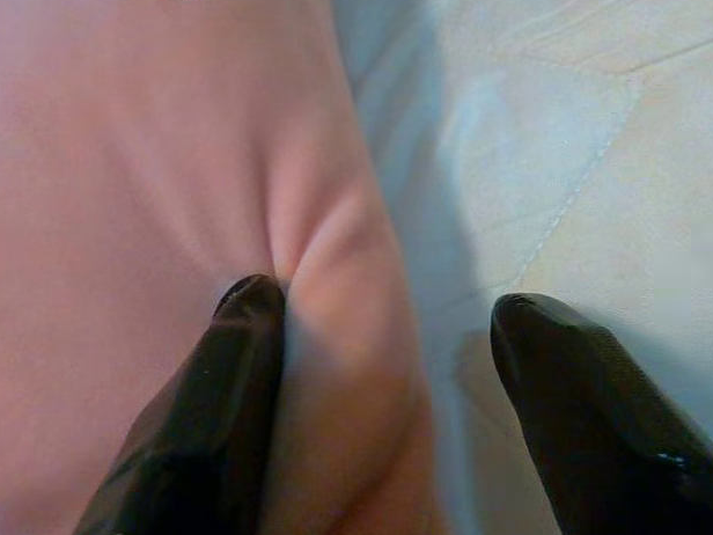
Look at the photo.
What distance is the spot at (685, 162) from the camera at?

approximately 10.7 centimetres

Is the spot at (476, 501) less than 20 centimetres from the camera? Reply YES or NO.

YES

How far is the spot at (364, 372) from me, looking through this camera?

approximately 8.2 centimetres

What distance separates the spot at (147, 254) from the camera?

approximately 10.2 centimetres

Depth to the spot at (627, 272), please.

approximately 10.6 centimetres

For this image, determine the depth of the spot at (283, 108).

approximately 10.7 centimetres

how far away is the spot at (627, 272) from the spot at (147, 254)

approximately 10.6 centimetres

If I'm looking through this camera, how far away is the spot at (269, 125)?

approximately 10.5 centimetres

